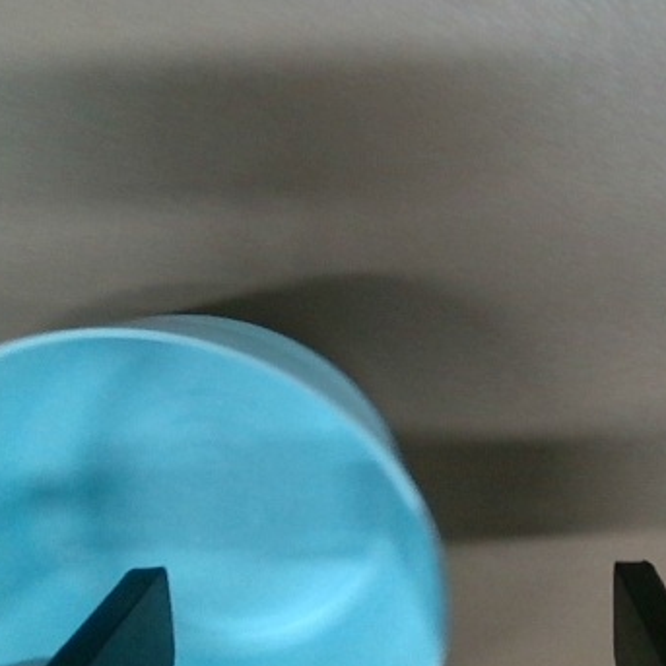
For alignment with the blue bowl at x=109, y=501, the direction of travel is left.
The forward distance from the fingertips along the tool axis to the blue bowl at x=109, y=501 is 0.035 m.
